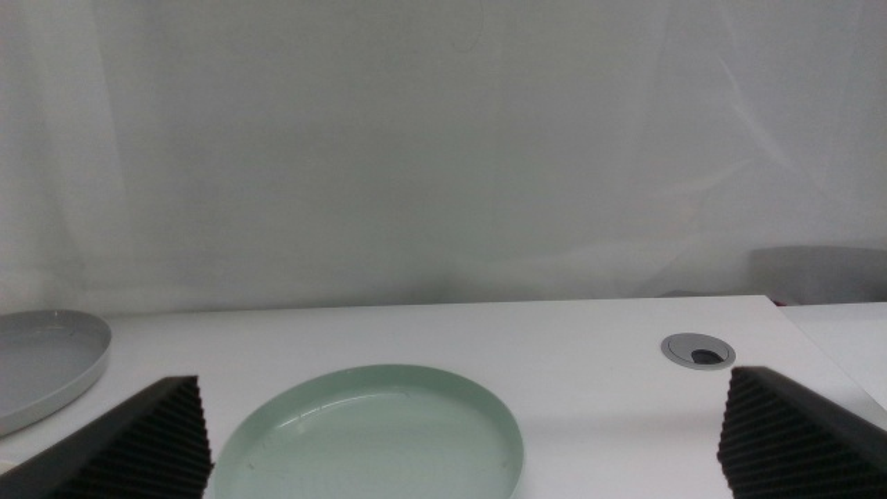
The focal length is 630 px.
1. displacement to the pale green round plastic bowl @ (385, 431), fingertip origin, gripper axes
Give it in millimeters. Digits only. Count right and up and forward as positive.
-47, -194, 256
